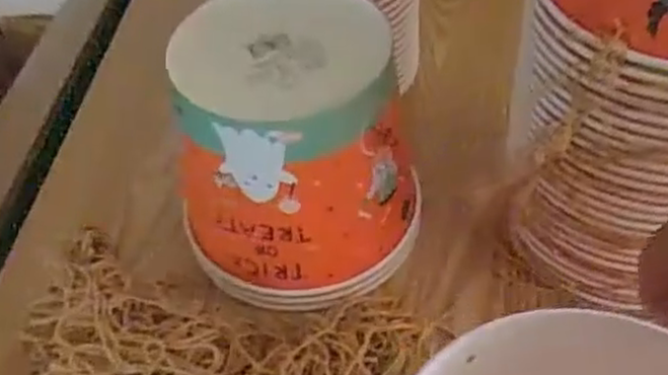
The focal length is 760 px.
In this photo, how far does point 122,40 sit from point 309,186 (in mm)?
342

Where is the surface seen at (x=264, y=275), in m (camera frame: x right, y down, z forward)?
(-0.043, 0.054, 0.472)

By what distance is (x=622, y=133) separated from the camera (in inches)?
14.89

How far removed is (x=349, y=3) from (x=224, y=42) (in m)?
0.079

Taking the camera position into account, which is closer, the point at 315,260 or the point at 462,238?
the point at 315,260

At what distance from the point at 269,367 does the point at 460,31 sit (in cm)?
36.4

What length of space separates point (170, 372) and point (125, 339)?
36mm

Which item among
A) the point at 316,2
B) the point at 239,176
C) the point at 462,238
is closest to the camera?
the point at 239,176

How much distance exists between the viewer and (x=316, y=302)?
1.535 ft

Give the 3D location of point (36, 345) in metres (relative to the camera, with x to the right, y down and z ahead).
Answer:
(-0.180, 0.096, 0.462)

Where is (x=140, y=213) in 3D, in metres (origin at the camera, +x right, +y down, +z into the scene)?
(-0.140, 0.019, 0.553)

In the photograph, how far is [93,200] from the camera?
562 millimetres

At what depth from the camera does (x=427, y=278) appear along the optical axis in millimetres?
503

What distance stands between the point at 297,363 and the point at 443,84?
0.290 m

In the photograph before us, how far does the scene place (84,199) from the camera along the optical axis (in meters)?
0.563

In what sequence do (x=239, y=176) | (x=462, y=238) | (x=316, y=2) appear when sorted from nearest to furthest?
(x=239, y=176), (x=316, y=2), (x=462, y=238)

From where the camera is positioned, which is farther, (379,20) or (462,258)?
(462,258)

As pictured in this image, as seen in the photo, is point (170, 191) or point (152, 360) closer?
point (152, 360)

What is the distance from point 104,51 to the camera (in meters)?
0.682

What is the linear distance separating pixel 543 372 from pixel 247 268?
0.651ft

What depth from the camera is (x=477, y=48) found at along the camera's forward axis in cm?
64.8

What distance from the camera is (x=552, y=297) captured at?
0.484 metres

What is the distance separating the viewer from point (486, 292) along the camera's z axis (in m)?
0.496
